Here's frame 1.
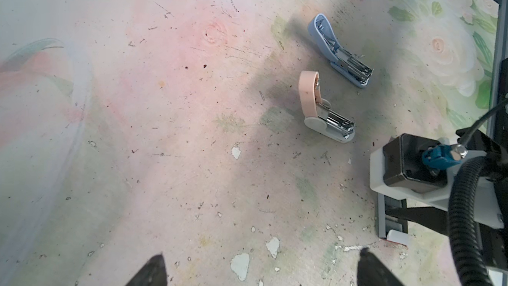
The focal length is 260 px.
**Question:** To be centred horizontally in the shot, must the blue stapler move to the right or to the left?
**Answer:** Left

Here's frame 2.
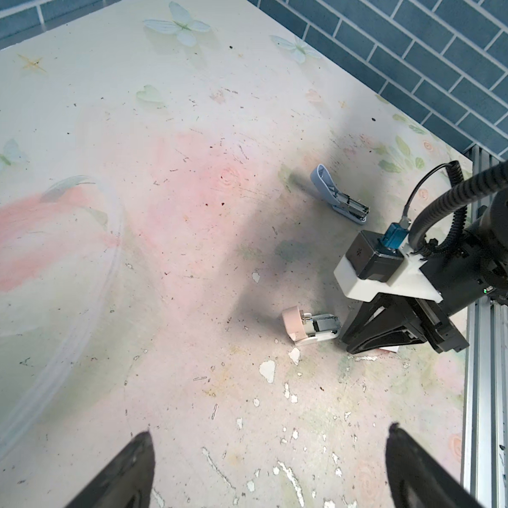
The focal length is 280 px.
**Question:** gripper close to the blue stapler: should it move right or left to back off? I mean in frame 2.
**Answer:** Left

